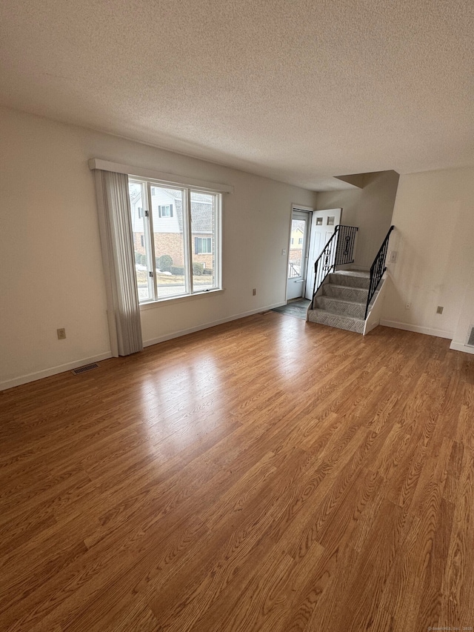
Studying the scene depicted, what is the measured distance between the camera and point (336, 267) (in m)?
6.20

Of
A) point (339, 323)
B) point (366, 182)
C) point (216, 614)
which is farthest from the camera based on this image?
point (366, 182)

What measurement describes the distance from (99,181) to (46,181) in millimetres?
502

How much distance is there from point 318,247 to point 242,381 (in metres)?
4.64

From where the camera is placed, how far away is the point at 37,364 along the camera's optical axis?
2.93 meters

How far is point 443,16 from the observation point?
129cm

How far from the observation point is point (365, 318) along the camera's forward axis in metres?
4.56

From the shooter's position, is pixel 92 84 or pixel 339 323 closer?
pixel 92 84

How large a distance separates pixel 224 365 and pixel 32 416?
6.26 ft

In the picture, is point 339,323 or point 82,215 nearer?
point 82,215

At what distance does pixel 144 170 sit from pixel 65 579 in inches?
142

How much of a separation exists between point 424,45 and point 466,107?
1062 mm

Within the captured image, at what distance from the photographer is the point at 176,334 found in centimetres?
425

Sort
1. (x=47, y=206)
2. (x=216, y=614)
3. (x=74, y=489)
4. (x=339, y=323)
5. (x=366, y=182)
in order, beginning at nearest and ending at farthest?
(x=216, y=614)
(x=74, y=489)
(x=47, y=206)
(x=339, y=323)
(x=366, y=182)

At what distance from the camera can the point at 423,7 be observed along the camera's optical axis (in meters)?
1.25

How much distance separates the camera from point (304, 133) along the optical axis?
2.84m

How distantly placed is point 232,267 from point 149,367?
7.75 feet

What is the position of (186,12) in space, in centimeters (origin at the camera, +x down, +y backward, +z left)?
(-147, -133, 25)

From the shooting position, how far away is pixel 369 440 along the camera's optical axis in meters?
2.16

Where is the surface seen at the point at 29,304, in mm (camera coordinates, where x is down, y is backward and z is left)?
(-112, -2758, 2084)

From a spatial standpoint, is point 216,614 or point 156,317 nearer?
point 216,614

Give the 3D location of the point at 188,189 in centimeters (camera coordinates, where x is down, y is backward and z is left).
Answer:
(-181, -392, 69)

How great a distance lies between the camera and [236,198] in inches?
183
